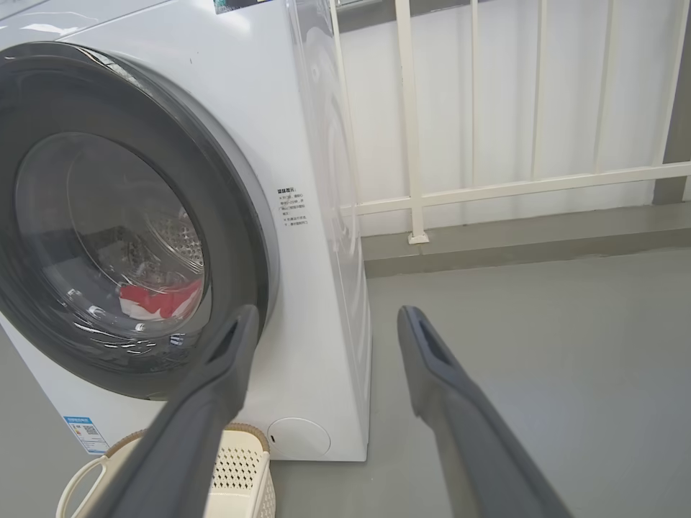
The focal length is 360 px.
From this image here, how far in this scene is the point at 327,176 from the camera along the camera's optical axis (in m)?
0.427

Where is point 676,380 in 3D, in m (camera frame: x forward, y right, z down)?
(0.628, 0.568, 0.208)

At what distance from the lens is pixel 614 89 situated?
99.4cm

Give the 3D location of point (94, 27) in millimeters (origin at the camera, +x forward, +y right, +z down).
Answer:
(328, -255, -237)

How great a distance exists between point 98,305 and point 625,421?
0.840m

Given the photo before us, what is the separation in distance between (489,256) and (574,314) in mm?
273

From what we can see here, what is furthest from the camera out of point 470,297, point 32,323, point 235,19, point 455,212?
point 455,212

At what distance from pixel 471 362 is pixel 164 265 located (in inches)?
23.75

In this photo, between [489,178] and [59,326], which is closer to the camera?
[59,326]

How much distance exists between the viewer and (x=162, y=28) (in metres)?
0.324

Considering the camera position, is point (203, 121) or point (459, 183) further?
point (459, 183)

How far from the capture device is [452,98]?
3.241 feet

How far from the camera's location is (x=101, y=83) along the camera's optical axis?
310mm

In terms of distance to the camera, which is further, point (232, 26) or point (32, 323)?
point (32, 323)

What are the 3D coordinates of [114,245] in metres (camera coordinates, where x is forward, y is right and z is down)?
(0.492, -0.343, -0.020)

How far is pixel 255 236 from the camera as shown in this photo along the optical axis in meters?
0.364

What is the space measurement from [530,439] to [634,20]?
42.07 inches

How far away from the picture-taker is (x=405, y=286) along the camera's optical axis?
3.393 ft

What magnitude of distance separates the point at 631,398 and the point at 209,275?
2.313ft

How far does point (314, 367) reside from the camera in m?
0.475

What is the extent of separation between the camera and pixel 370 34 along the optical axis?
87.9cm

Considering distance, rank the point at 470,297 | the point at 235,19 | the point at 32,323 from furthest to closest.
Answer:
the point at 470,297, the point at 32,323, the point at 235,19

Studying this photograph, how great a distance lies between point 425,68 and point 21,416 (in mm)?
1363
